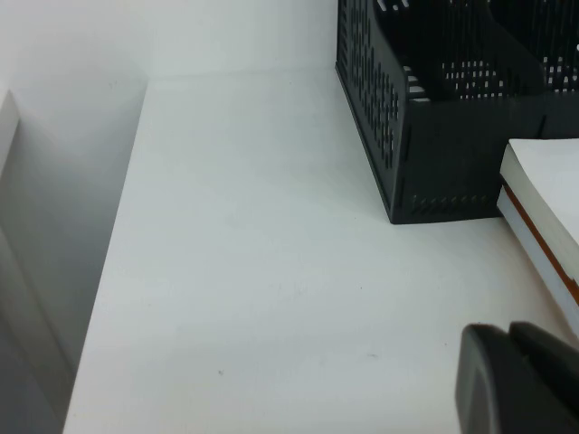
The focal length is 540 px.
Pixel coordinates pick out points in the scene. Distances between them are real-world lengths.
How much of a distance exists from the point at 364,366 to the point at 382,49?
0.22 meters

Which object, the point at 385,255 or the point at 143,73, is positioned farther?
the point at 143,73

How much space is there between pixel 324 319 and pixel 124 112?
38.2 centimetres

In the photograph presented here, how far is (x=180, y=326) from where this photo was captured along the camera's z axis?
1.059 feet

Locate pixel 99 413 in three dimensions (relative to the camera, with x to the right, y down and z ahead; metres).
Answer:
(-0.095, 0.097, 0.281)

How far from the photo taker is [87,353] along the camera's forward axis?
31.1 cm

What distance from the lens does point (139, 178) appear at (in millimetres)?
442

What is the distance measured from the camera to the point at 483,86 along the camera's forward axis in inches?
17.52

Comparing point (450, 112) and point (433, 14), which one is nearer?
point (450, 112)

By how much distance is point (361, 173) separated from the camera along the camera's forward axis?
0.44 meters

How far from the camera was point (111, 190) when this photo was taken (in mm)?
658

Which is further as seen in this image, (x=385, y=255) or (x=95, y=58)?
(x=95, y=58)

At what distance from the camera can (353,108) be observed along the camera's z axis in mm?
511

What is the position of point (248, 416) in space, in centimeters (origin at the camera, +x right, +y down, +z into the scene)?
(-1.9, 9.7, 27.8)

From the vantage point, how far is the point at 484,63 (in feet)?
1.45

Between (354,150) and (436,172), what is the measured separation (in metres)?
0.11

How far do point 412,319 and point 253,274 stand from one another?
10.3 centimetres

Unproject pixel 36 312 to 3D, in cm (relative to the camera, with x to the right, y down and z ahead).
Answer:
(-32.7, 11.6, 72.2)

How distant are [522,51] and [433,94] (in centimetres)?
15.5

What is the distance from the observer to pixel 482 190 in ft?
1.25

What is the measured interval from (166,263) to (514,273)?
8.88 inches
